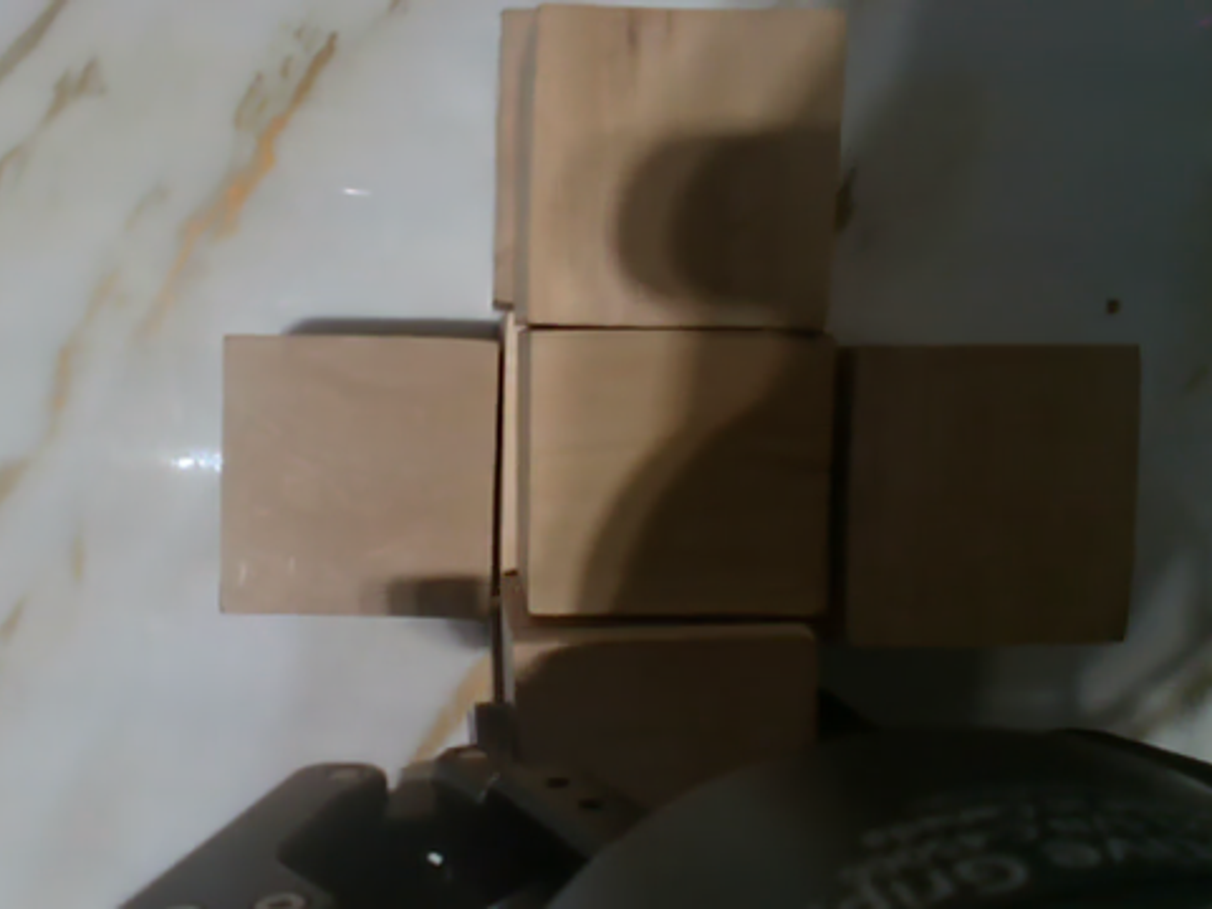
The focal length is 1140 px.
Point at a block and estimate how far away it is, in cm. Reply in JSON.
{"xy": [988, 501], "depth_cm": 19.1}
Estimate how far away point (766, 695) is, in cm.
17.6
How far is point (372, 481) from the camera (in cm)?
23.6
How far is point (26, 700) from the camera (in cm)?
30.3
